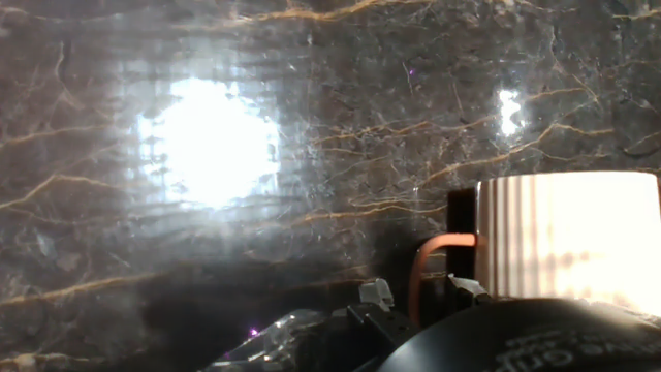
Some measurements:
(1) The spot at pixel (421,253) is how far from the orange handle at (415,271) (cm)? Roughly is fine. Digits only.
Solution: 1
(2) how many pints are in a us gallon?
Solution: there are 8 pints in a us gallon.
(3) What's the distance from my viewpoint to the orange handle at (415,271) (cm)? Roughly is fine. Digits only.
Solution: 24
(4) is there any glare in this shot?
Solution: yes, there's a big blown-out bright reflection on the dark surface.
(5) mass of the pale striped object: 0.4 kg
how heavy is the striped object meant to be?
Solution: 0.4 kg
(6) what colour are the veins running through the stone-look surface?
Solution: they're a golden brown.
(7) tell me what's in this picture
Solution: a shiny marbled surface with light reflecting off it, a pale striped object with a curved handle-like part at the right, and some dark gripper parts along the bottom.
